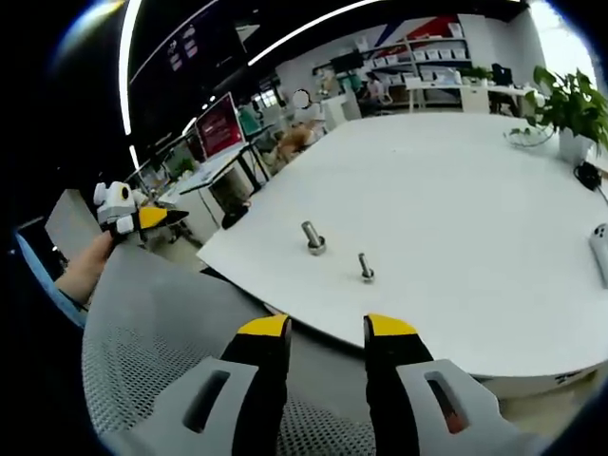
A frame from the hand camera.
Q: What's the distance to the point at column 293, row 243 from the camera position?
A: 1.5 ft
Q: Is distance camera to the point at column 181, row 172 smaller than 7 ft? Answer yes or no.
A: no
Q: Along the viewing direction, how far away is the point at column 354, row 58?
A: 9.4 ft
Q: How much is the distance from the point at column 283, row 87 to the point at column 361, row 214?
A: 18.8 ft
